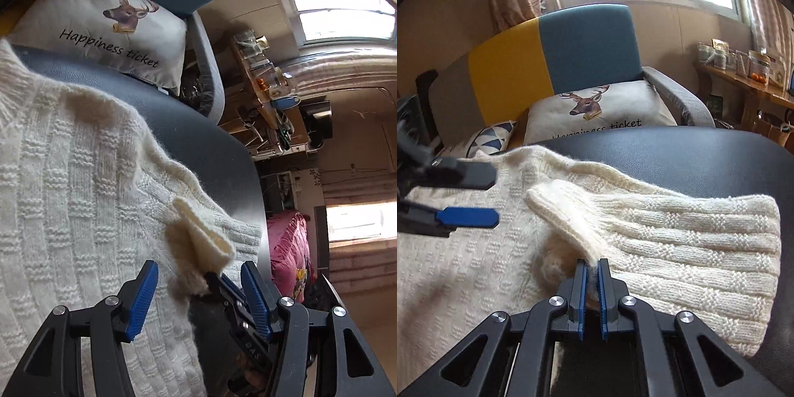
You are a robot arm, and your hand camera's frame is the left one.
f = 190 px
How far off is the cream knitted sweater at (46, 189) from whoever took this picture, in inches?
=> 3.5 inches
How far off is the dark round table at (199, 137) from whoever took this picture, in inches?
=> 11.4 inches
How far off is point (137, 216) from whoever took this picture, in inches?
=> 6.1 inches
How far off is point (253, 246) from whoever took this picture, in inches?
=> 12.1 inches
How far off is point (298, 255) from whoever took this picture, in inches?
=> 40.2 inches
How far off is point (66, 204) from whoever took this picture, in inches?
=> 4.0 inches
